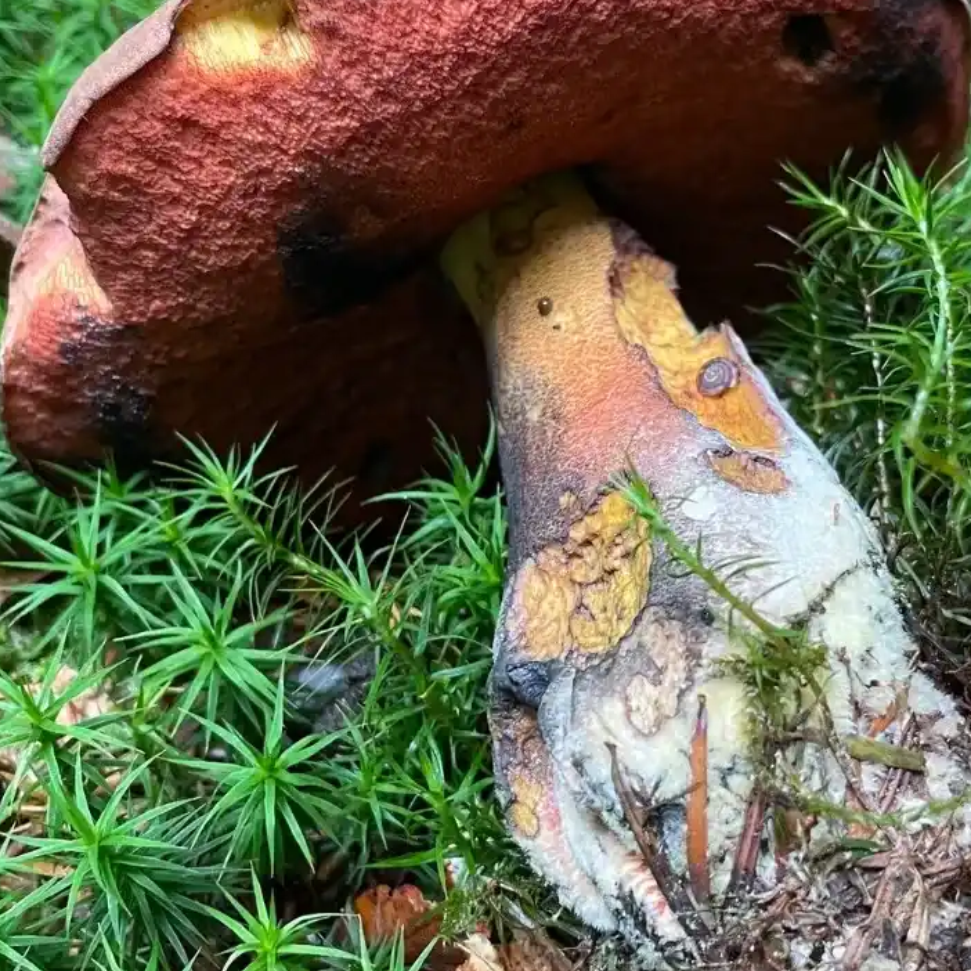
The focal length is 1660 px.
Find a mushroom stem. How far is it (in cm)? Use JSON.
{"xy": [659, 610], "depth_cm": 21.3}
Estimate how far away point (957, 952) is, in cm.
19.4
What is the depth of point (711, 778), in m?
0.204
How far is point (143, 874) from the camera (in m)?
0.220
